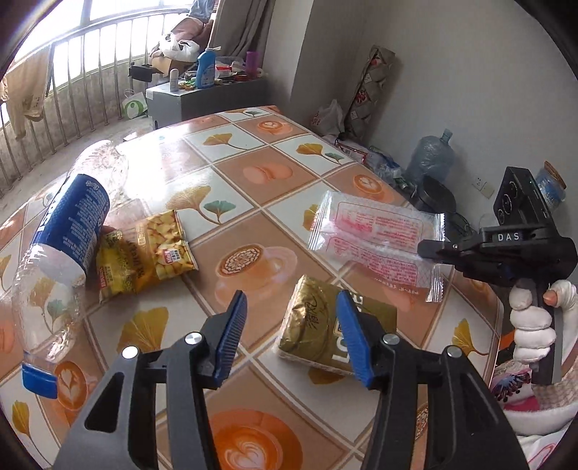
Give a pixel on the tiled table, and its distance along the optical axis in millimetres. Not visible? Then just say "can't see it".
[253, 174], 255 mm
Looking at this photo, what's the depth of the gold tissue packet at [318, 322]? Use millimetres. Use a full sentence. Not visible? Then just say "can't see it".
Relative to the camera, the gold tissue packet at [318, 322] sits at a depth of 128 mm.
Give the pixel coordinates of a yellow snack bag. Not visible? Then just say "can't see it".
[145, 257]
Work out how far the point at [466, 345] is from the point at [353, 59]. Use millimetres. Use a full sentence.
Measured in 3D, the distance from the point at [466, 345] to the point at [353, 59] is 1740 mm.
